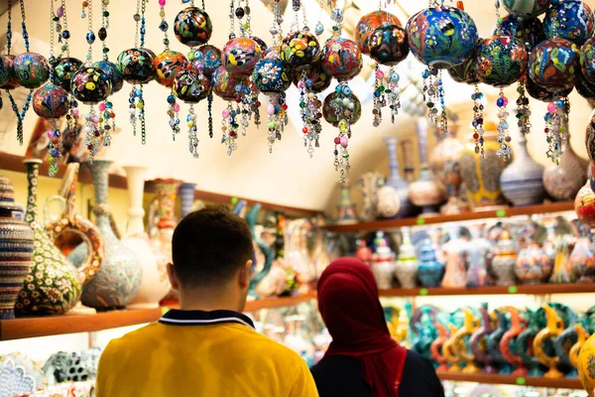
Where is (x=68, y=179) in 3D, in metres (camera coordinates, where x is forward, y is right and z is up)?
(2.40, -0.72, 0.06)

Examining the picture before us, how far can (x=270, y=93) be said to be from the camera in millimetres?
1583

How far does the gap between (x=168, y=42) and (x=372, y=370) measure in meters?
1.06

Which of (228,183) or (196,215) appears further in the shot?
(228,183)

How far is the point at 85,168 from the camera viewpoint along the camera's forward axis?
104 inches

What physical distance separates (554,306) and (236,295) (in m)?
2.40

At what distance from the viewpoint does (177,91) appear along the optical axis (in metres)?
1.66

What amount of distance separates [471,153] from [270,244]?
3.65ft

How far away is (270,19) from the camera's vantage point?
3.03 m

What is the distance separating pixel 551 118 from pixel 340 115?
425 millimetres

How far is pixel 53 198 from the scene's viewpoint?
234cm

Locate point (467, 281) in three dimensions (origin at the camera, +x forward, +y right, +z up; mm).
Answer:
(3826, 852, -415)

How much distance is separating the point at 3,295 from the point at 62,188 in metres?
0.53

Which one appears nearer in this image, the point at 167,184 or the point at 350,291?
the point at 350,291

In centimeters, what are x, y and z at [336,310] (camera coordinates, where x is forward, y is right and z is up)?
(224, 11, -33)

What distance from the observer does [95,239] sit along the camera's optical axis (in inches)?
93.2

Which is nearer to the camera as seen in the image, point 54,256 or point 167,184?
point 54,256

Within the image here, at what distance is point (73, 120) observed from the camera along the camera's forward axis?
1.76 metres

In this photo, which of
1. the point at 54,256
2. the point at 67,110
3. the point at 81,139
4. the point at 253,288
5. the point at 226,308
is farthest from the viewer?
the point at 253,288

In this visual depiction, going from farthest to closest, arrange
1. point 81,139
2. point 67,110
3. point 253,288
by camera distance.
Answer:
point 253,288 → point 81,139 → point 67,110

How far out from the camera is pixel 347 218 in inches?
171

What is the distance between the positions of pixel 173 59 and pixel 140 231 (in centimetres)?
116

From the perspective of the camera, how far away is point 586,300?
12.4 feet
